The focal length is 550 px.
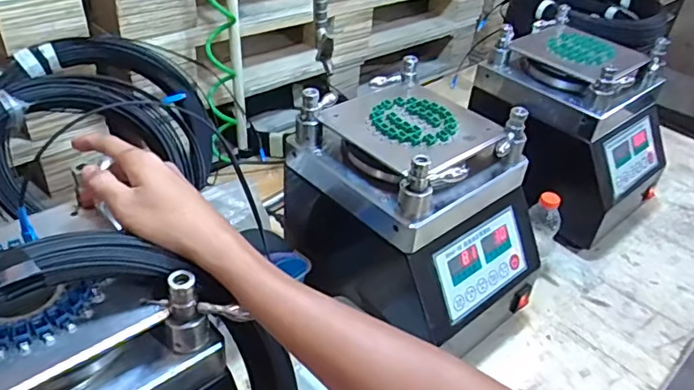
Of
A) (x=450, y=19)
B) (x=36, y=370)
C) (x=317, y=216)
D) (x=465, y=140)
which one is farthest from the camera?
(x=450, y=19)

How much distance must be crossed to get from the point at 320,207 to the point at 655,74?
581 mm

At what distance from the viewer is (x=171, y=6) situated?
0.912 meters

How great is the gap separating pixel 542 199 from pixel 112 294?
0.603 metres

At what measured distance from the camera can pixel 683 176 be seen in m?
1.114

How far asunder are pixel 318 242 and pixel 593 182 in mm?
443

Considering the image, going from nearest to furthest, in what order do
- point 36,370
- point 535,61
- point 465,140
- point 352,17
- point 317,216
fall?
point 36,370
point 465,140
point 317,216
point 535,61
point 352,17

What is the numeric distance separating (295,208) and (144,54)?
0.354 m

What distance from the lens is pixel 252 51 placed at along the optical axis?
124.0cm

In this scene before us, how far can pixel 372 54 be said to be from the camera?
131.6 cm

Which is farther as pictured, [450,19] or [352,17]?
[450,19]

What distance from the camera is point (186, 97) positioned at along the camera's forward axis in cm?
87.0

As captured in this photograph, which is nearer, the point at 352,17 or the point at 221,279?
the point at 221,279

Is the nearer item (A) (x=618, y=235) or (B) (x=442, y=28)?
(A) (x=618, y=235)

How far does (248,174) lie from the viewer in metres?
1.032

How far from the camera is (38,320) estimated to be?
0.388 meters

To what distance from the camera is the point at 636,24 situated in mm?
1215

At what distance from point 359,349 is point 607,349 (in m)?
0.541

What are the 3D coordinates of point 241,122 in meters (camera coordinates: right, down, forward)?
(-0.201, -0.138, 1.046)

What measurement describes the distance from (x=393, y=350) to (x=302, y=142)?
1.209ft

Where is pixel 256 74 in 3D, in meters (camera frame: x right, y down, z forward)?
(-0.196, -0.261, 1.196)

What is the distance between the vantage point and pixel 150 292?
0.423m

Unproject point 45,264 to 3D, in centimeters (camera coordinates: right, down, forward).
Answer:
(-20.0, 4.7, 36.6)
